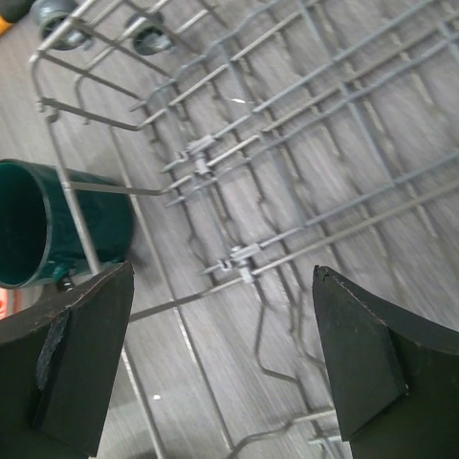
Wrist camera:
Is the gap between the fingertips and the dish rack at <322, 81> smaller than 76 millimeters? No.
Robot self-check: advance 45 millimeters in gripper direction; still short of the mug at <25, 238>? Yes.
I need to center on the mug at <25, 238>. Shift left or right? left
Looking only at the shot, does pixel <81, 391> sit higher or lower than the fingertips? Lower.
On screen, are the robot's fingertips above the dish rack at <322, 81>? No.
